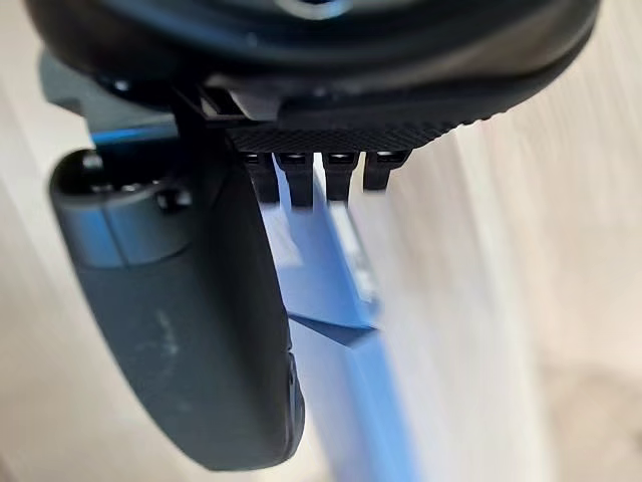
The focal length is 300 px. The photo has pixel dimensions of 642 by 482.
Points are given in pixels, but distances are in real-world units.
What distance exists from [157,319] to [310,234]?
180mm

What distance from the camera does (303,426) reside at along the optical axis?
0.404ft

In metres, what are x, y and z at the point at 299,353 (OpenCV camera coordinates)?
(-0.026, 0.107, 0.297)

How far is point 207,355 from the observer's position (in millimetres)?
63

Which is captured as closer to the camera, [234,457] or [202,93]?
[202,93]

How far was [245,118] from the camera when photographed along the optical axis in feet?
0.198

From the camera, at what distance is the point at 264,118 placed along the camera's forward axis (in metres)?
0.060

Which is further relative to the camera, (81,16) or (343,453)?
(343,453)

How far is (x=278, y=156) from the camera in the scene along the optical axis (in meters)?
0.108

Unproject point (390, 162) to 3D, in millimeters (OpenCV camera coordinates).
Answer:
(26, -34, 123)

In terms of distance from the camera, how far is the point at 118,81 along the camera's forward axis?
47 mm

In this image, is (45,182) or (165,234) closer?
(165,234)

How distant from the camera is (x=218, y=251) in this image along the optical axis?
5.7cm

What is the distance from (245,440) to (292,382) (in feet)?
0.074

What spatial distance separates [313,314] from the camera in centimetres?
26.7

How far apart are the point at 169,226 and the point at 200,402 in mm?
45

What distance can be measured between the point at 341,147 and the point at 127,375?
76mm

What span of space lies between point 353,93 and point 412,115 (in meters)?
0.017

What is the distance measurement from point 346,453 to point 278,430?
0.290 meters

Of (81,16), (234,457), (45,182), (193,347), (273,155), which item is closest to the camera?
(81,16)

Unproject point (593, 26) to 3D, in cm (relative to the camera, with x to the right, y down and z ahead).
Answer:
(5.6, -4.6, 6.2)

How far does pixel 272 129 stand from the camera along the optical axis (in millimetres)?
67

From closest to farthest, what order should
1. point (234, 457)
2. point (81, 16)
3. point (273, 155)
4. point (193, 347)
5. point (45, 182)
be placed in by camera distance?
point (81, 16) → point (193, 347) → point (234, 457) → point (273, 155) → point (45, 182)
